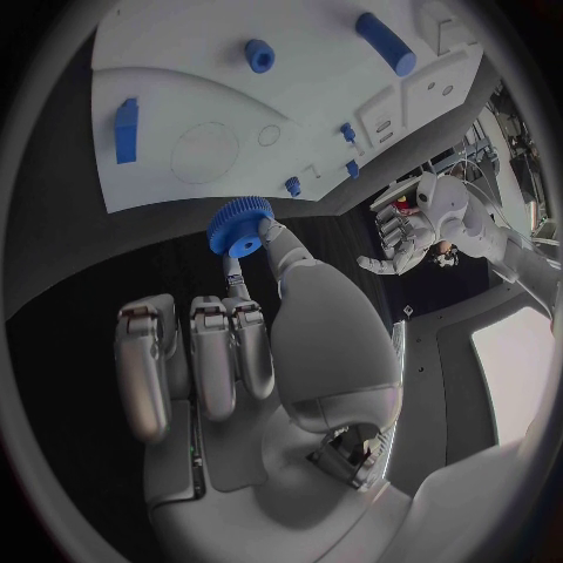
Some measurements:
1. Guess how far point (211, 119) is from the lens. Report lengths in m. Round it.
approximately 0.09m
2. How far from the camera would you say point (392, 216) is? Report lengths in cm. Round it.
approximately 25cm
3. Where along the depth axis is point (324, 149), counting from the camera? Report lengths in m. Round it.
approximately 0.18m
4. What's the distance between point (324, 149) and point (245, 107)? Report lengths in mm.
approximately 132mm
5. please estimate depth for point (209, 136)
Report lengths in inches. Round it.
approximately 4in
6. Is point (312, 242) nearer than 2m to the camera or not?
yes
